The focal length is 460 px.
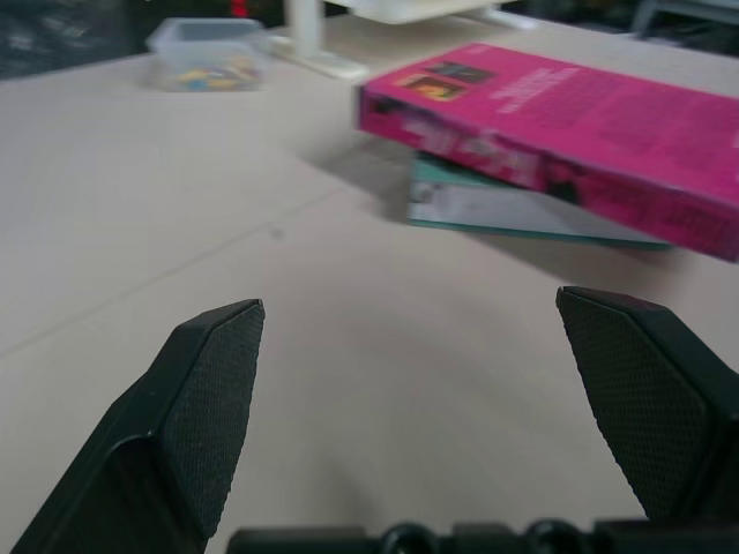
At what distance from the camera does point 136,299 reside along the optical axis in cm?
22.0

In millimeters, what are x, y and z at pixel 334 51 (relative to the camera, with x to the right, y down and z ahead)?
(-40, -259, 515)

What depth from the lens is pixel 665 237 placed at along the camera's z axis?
0.209 meters

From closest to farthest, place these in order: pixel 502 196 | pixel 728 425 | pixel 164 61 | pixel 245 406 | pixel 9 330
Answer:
pixel 728 425
pixel 245 406
pixel 9 330
pixel 502 196
pixel 164 61

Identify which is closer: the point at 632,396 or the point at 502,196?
the point at 632,396

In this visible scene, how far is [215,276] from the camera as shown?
23.4cm

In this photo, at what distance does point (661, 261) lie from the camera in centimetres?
26.2

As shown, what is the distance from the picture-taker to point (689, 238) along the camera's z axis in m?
0.203

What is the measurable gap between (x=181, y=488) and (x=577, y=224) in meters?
0.257

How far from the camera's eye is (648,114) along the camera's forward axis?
268 mm

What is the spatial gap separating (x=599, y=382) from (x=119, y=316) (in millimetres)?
204

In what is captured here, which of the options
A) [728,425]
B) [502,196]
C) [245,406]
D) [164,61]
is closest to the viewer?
[728,425]

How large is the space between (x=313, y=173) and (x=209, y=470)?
26.3 cm

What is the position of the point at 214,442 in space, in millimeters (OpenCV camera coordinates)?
(-25, 27, 73)

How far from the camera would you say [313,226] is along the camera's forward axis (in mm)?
269

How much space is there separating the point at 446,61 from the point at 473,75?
0.032 meters

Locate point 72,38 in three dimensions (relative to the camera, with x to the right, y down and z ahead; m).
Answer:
(-0.518, -0.419, 0.782)

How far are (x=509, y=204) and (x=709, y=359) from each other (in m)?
0.205

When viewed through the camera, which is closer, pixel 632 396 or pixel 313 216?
pixel 632 396

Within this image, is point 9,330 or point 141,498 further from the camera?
point 9,330

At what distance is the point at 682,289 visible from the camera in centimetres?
24.6

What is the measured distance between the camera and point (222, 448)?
0.076m

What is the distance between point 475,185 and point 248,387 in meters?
0.197
